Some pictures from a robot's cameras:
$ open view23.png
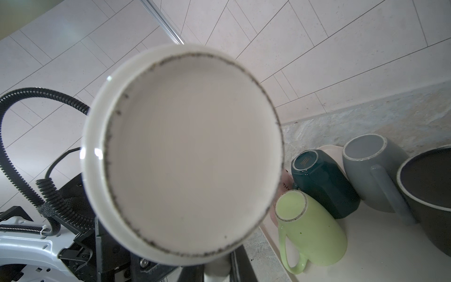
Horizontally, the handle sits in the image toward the right.
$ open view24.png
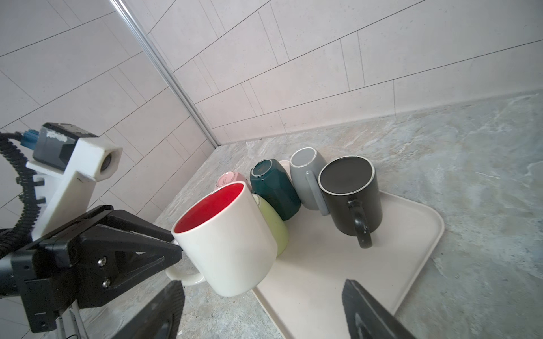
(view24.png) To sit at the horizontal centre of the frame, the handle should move left.
